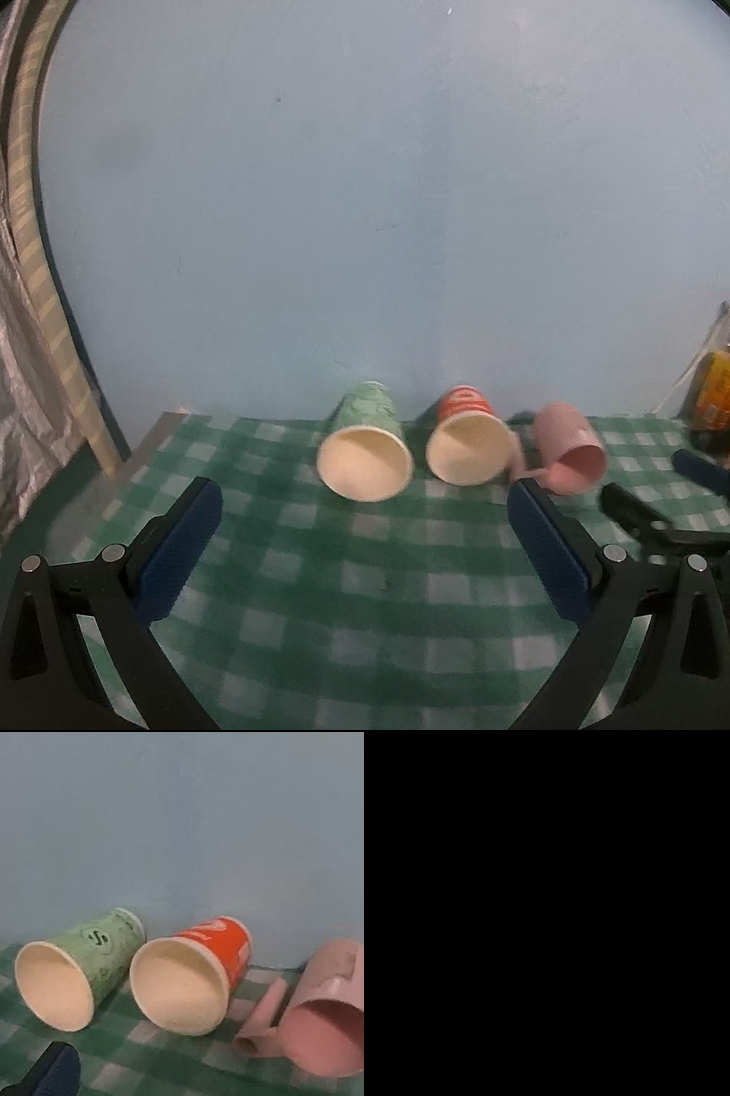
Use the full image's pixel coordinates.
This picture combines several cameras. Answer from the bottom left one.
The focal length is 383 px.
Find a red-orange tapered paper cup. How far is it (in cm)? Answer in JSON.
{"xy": [189, 985], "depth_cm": 33.7}
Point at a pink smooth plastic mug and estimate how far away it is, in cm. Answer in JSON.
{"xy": [334, 1019], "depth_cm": 31.4}
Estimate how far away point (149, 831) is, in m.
0.358
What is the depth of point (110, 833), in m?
0.367
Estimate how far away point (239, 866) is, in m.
0.358
